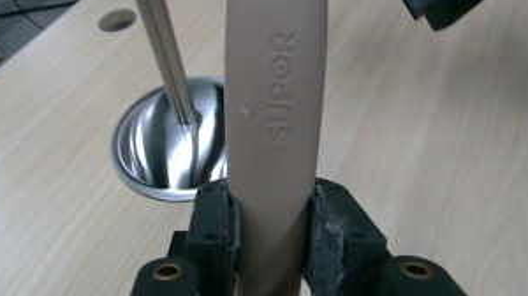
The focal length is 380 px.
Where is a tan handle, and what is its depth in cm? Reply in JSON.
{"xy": [277, 0], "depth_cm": 7.6}
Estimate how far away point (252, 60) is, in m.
0.08
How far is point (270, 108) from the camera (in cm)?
8.4
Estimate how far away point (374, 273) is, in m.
0.08
